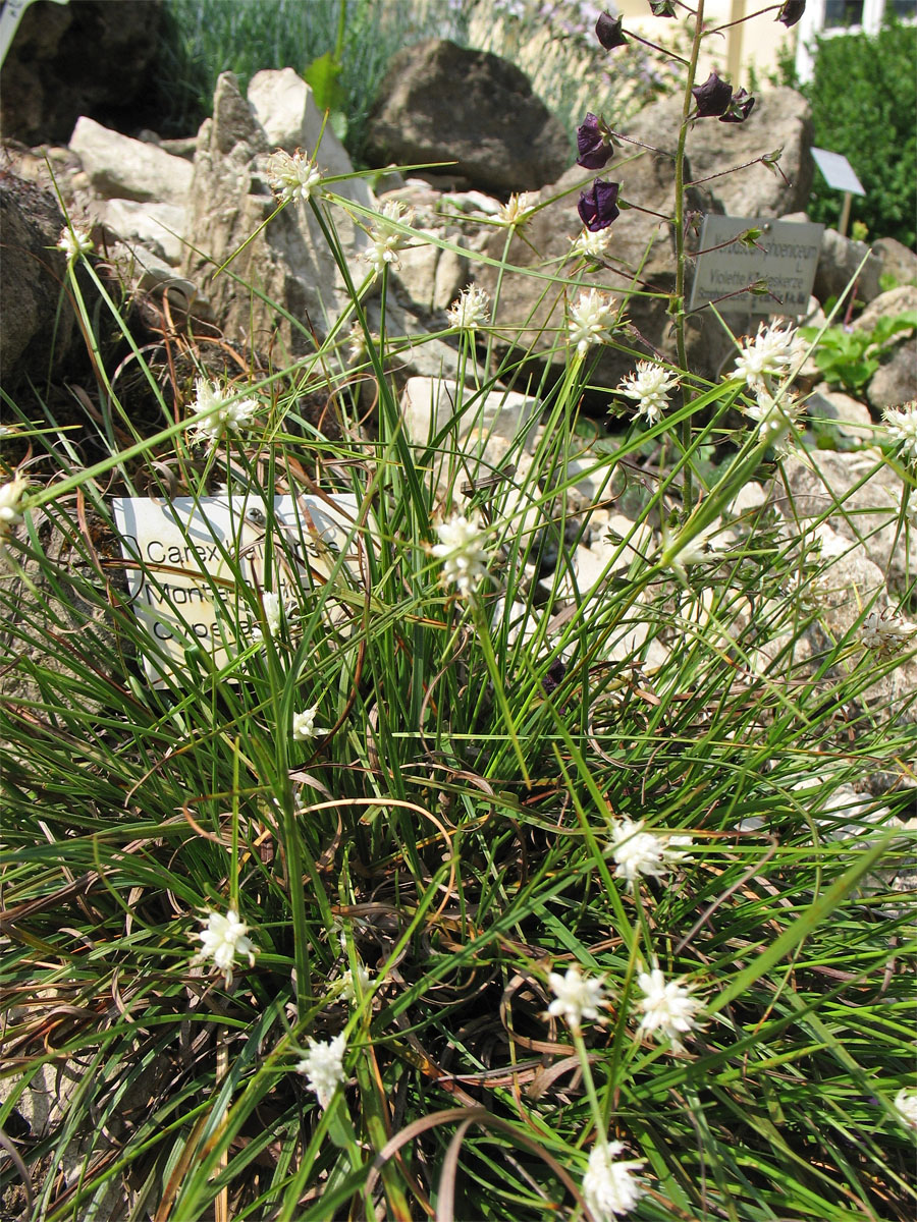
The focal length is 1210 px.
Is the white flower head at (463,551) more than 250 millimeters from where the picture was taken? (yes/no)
yes

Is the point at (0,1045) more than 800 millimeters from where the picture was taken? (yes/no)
no

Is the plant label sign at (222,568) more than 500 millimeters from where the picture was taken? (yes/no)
yes

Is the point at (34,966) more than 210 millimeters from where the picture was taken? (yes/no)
yes

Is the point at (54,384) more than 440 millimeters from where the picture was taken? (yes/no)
yes

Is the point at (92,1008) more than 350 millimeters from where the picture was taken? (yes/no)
yes

